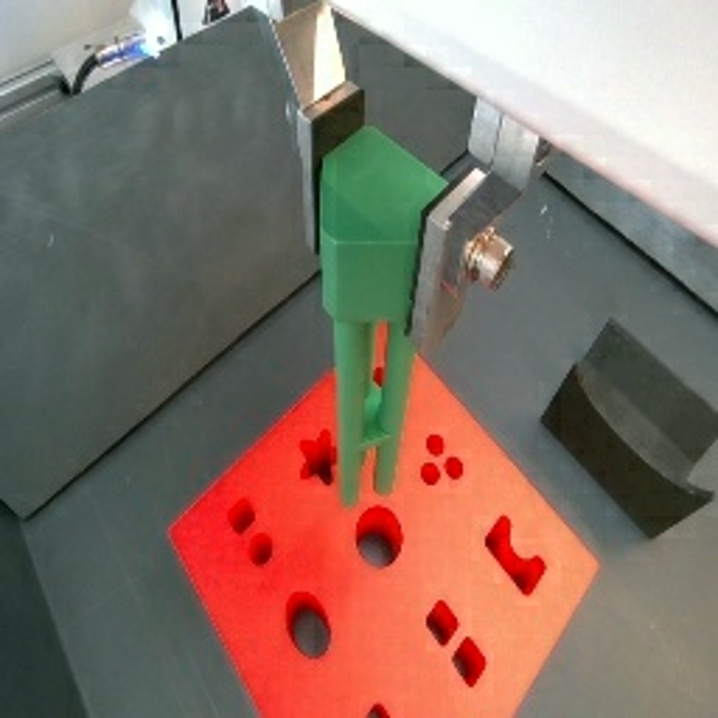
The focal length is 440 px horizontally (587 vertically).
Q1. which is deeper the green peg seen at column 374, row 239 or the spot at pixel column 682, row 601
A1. the spot at pixel column 682, row 601

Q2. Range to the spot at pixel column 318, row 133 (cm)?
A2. about 13.7 cm

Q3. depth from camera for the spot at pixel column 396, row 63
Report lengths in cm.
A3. about 48.6 cm

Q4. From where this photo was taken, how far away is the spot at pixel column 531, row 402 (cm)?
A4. about 43.6 cm

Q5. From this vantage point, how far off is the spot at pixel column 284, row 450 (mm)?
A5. about 354 mm

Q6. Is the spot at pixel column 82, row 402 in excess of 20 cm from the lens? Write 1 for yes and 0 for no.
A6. 1

